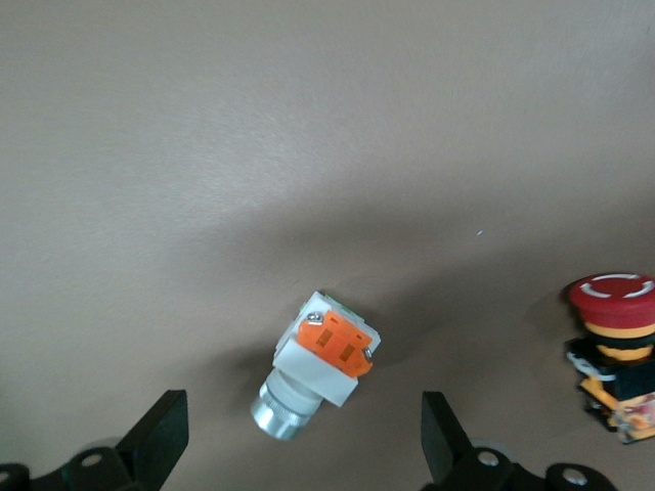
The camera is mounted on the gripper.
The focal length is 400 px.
* **distance from camera to point [302, 99]:** 18.8 cm
* **point [241, 262] camera distance:** 19.6 cm
* **point [367, 204] z distance from camera:** 19.5 cm
